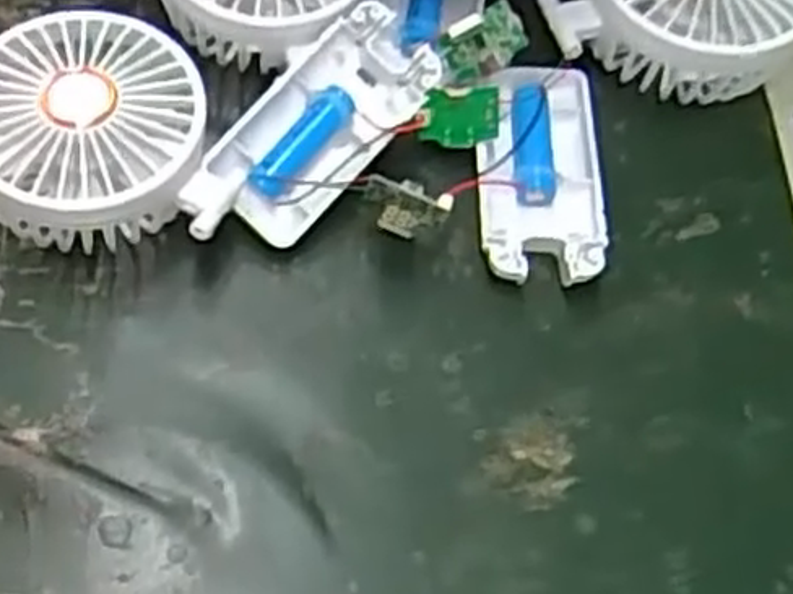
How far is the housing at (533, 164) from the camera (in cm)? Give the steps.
Edges: (553, 68), (565, 287)
True size ≈ 8.3 cm
Size in the image = √((565 - 553)² + (287 - 68)²) = 219 px
Focal length ≈ 1120 px
Depth = focal length · true size / size in the image = 1120 · 8.3 / 219 = 42.4 cm
